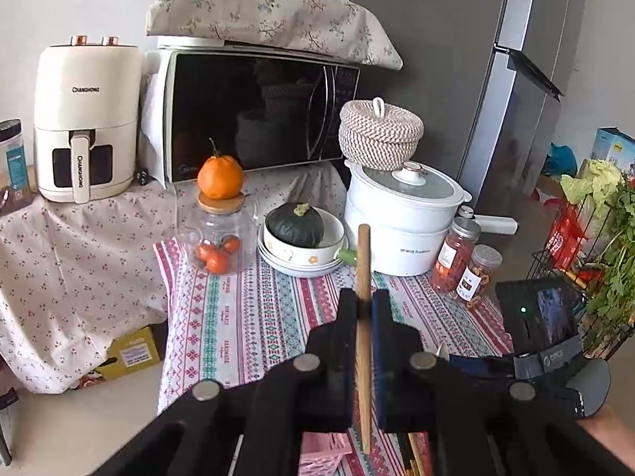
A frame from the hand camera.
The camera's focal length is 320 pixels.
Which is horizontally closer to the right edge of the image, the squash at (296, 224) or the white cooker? The white cooker
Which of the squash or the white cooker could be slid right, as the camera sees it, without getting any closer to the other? The white cooker
